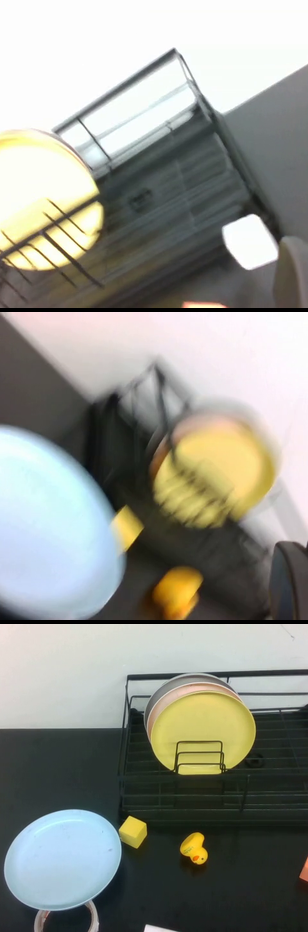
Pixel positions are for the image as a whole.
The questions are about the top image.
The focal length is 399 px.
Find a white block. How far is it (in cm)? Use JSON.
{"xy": [251, 241], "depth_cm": 39.3}
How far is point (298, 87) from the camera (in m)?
0.599
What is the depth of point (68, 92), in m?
0.648
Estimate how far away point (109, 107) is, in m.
0.675
